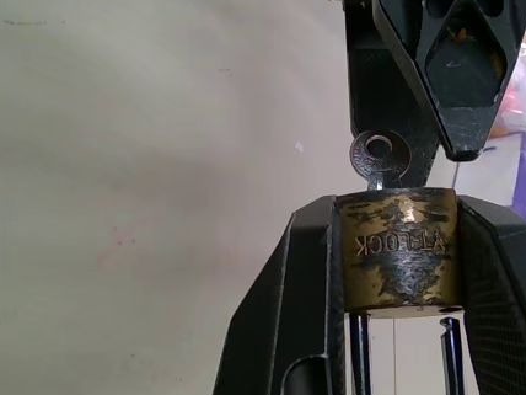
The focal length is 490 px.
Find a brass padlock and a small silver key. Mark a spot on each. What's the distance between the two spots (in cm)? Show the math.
Brass padlock: at (400, 241), depth ~ 8.9 cm
Small silver key: at (380, 155), depth ~ 9.9 cm
Gap in the image plane ~ 1.7 cm
Depth gap = 9.9 - 8.9 = 1.0 cm
Straight-line distance = sqrt(gap in the image plane**2 + depth gap**2) = sqrt(1.7**2 + 1.0**2) = 2.0 cm
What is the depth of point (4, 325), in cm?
14.9
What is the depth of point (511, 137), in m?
0.426
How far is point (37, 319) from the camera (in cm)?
15.7
